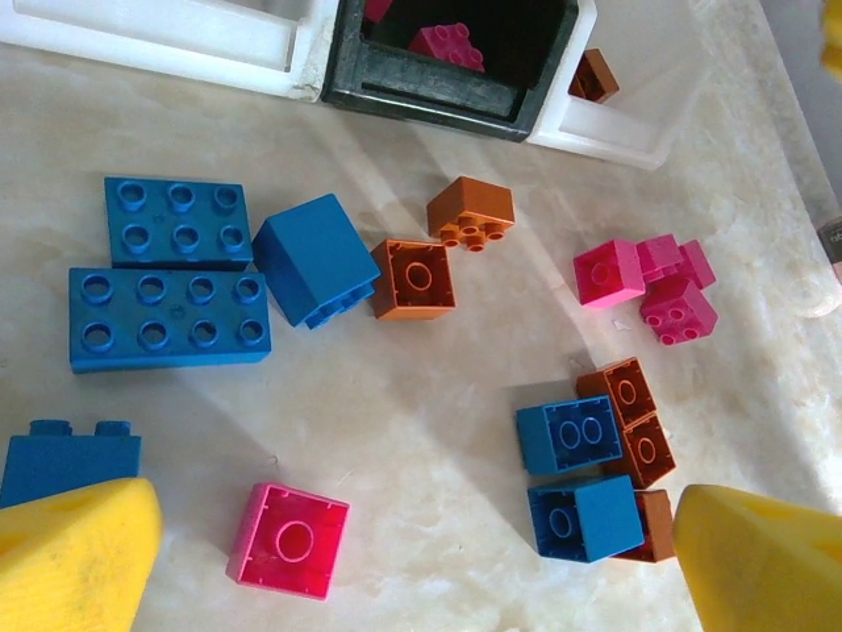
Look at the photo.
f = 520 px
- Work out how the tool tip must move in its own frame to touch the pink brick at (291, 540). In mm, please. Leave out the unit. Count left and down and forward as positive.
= (42, 73, 55)
